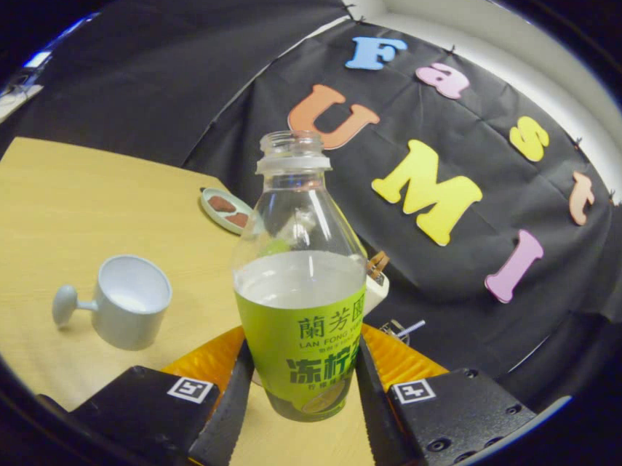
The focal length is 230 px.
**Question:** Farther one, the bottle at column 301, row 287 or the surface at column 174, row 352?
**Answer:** The surface at column 174, row 352.

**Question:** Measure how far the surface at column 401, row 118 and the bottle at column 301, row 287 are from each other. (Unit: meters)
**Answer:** ~0.856 meters.

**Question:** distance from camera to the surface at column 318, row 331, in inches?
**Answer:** ~3.6 inches.

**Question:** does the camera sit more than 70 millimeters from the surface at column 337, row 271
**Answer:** Yep.

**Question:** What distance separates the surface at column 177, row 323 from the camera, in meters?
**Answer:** ~0.258 meters.

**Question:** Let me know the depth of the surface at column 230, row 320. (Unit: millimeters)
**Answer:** ~341 millimeters.

